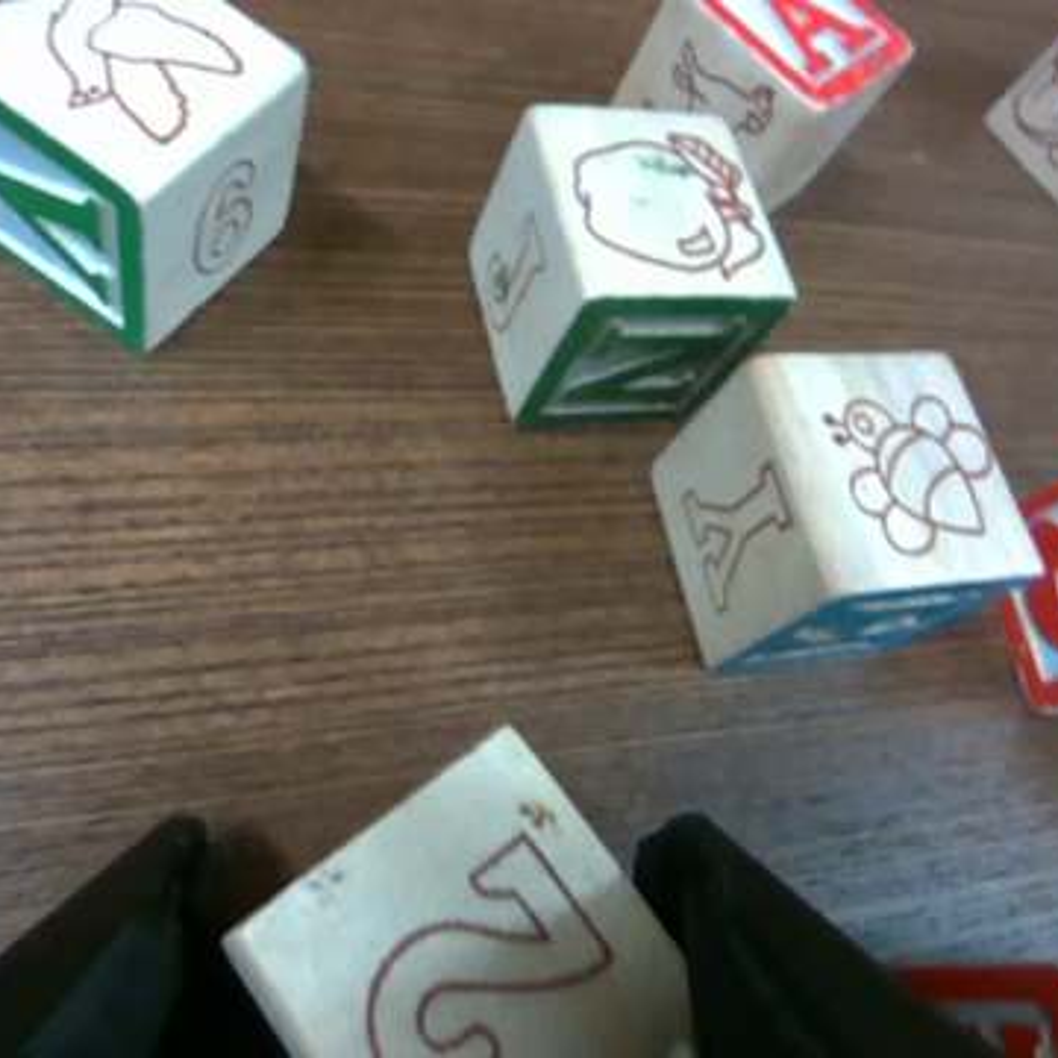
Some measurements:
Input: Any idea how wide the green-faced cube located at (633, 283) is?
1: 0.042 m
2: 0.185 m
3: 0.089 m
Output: 1: 0.042 m
